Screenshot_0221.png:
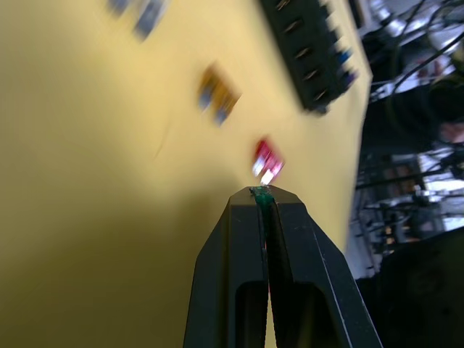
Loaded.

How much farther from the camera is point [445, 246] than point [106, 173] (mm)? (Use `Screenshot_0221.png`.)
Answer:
184mm.
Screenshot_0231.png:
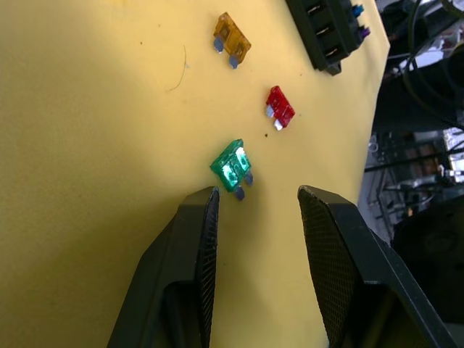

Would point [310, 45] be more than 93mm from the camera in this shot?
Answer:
Yes.
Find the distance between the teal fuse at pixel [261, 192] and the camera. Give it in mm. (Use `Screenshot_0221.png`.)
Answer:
87mm.
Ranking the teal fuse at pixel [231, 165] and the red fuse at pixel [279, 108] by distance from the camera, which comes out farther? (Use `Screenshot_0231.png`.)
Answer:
The red fuse.
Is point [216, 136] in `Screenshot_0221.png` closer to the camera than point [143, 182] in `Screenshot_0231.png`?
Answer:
No.
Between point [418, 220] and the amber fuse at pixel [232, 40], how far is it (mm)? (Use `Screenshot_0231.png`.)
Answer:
259mm.
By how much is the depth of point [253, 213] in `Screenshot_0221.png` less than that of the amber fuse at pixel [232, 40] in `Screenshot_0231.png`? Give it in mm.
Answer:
51mm.
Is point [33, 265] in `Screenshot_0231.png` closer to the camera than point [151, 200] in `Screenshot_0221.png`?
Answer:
Yes.
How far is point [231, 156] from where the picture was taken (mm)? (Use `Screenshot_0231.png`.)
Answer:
108mm.
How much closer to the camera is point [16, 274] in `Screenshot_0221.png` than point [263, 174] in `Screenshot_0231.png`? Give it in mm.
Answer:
70mm.
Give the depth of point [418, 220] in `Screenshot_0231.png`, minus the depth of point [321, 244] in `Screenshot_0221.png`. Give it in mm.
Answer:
208mm.
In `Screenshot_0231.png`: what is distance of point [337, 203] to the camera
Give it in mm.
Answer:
76mm.
